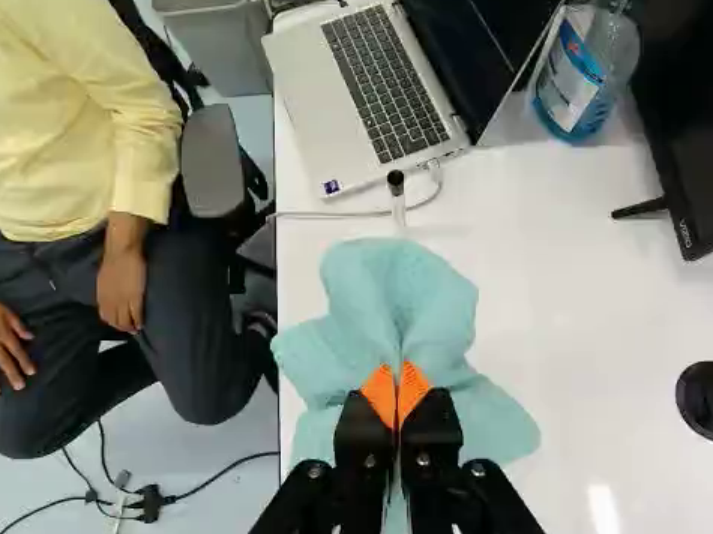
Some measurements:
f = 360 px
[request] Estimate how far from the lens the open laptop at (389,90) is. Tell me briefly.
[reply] The camera sees the open laptop at (389,90) at a depth of 21.8 inches.
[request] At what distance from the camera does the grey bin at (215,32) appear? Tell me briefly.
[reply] The grey bin at (215,32) sits 54.9 inches from the camera.
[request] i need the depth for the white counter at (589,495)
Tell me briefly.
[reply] The white counter at (589,495) is at a depth of 13.2 inches.
